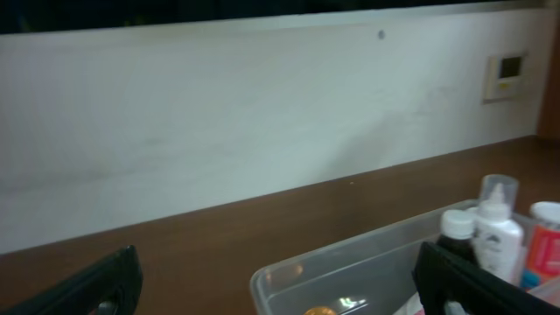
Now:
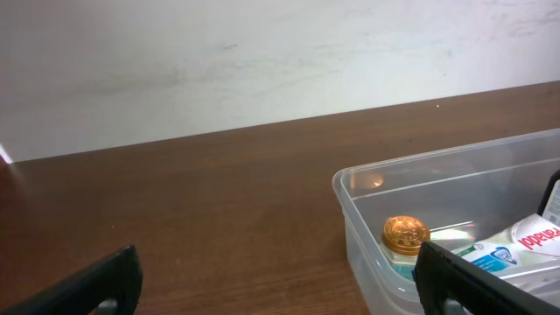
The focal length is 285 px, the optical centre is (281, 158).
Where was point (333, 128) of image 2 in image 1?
[262, 211]
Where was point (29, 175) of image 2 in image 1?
out of view
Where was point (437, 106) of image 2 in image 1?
[352, 183]
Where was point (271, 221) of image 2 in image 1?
out of view
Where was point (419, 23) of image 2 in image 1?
[327, 116]
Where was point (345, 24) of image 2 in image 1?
[265, 119]
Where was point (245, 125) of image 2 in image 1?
[175, 213]
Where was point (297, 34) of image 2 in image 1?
[222, 128]
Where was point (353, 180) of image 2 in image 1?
[270, 279]
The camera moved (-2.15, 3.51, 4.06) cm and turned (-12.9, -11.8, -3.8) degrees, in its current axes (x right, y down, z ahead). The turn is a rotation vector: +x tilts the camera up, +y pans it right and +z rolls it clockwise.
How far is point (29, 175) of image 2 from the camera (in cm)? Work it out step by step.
In image 1: out of view, so can't triangulate
Estimated depth ≈ 55.4 cm
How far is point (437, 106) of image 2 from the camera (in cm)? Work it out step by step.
In image 1: (352, 183)
Lens distortion: small
Corrected for the turn = (352, 183) rotated by (12.9, 11.8, 3.8) degrees = (420, 125)
Parallax in y = 125 − 106 = 19 px
Pixels from centre = 125 − 158 = -33 px
Depth = (focal length × move down − pixels from centre × move ahead) ÷ parallax = (285 × 3.51 − (-33) × 4.06) ÷ 19 = (1000.35 − (-133.98)) ÷ 19 = 1134.33 ÷ 19 = 59.7 cm
